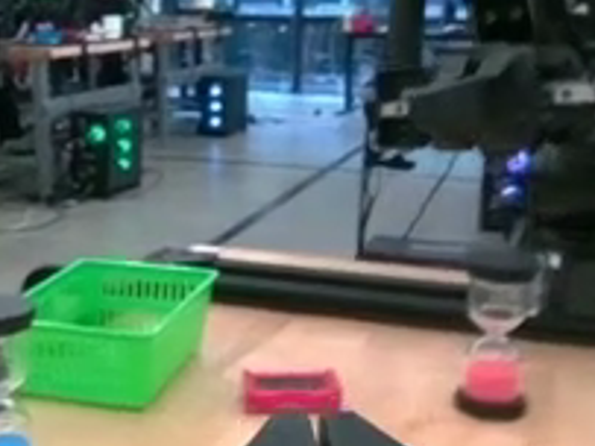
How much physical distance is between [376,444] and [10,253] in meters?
3.638

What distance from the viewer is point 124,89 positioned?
461.5 cm

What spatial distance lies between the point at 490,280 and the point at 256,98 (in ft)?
14.715

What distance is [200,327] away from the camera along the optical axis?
0.694 meters

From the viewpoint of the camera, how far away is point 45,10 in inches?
176.44

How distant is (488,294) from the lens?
1.959ft

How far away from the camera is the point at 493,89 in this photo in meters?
0.579

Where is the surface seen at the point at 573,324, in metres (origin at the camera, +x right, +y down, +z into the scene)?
(0.209, 0.079, 0.744)

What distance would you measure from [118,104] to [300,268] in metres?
3.890

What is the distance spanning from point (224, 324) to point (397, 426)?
0.701ft

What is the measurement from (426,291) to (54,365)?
34.2cm

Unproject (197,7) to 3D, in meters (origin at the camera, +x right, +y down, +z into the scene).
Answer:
(-0.527, -1.110, 4.962)

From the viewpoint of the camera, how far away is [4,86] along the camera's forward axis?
4.599 m

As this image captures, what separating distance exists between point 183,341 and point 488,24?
0.946 feet

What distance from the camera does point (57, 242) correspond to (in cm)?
361.1

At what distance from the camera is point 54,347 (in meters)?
0.586

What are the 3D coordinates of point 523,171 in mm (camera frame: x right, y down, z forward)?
(173, -39, 758)

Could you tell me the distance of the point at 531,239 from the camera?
0.756m
